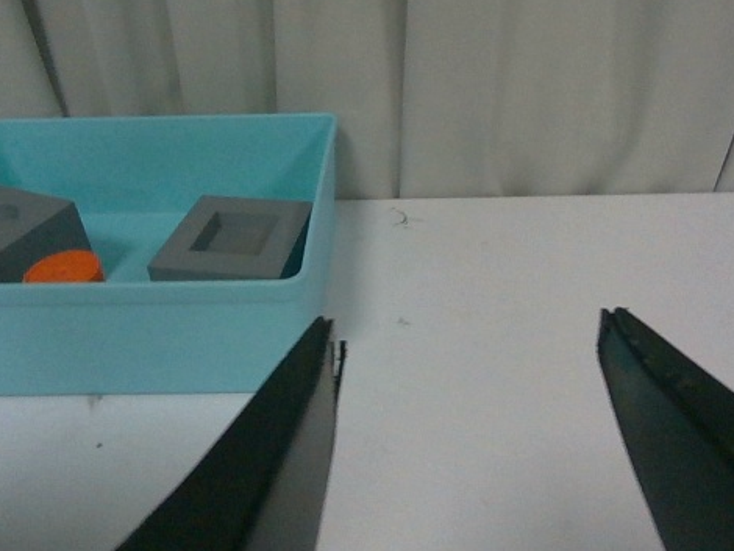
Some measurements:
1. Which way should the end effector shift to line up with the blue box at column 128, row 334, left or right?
left
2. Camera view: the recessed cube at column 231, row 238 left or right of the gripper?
left
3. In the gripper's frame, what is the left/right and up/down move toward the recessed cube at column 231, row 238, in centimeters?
left 12.5, down 18.9
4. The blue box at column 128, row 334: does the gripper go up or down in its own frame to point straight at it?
down
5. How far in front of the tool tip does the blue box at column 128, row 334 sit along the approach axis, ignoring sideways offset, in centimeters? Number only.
20.8
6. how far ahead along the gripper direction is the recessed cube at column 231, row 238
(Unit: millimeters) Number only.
296
